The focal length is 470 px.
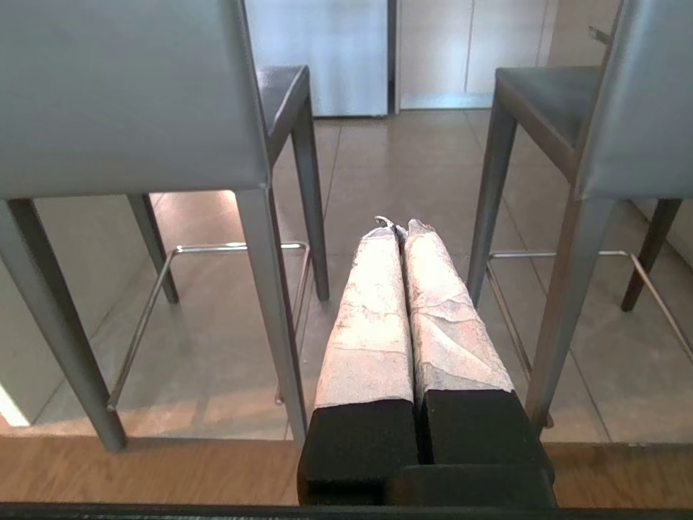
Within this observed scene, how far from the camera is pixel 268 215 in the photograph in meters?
0.587

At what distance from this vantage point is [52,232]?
1.002 meters

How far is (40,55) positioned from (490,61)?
215.6cm

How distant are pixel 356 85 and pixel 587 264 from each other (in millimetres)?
1891

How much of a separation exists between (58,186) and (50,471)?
59.2cm

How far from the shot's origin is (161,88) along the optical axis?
486mm

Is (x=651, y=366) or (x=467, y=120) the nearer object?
(x=651, y=366)

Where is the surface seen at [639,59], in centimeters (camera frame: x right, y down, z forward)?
(27.8, -19.0, 43.3)

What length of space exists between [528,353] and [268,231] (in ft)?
2.358

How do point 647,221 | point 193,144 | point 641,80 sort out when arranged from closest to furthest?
point 641,80 < point 193,144 < point 647,221

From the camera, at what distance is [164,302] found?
4.053 feet

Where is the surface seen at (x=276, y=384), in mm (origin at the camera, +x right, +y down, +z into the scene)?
(-149, 267, 998)

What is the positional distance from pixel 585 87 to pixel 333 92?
1705 mm

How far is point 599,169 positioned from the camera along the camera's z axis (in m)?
0.500

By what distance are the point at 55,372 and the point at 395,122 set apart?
1787mm

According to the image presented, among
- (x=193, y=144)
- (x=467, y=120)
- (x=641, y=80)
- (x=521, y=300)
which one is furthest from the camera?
(x=467, y=120)

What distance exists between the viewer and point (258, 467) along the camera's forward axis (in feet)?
2.766

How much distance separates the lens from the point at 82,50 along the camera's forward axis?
0.463 meters

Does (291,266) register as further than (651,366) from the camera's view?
Yes

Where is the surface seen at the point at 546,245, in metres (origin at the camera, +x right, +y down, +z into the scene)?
(0.601, -0.044, 1.377)

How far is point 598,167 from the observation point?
1.638 feet

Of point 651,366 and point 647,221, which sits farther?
point 647,221

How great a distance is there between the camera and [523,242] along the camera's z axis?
1390 millimetres
